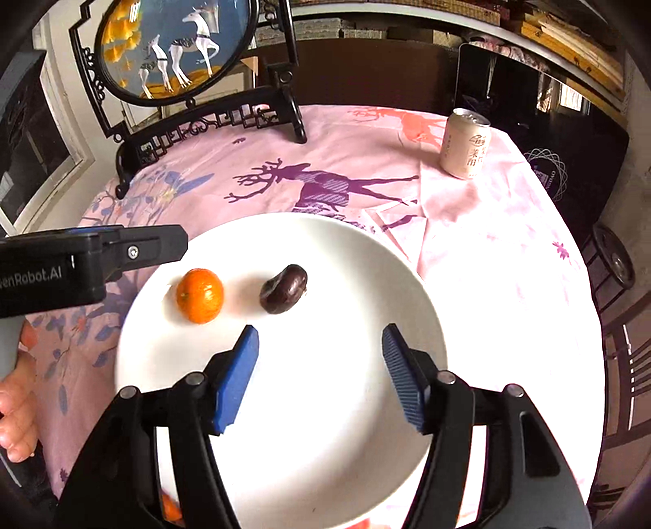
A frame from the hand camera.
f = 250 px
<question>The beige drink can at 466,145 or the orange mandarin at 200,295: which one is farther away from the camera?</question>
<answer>the beige drink can</answer>
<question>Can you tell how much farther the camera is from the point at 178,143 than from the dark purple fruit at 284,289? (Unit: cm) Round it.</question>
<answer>25 centimeters</answer>
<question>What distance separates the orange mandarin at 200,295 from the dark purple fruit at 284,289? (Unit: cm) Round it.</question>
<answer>7 centimeters</answer>
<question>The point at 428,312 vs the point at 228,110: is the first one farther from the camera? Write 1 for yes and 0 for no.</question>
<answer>0</answer>
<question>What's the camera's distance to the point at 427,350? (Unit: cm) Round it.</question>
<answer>15 centimeters</answer>
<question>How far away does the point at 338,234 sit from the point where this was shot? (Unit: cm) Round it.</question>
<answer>21 centimeters</answer>
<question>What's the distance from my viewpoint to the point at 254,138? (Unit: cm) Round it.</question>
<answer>40 centimeters</answer>
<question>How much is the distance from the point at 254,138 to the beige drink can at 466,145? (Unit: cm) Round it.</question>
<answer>35 centimeters</answer>
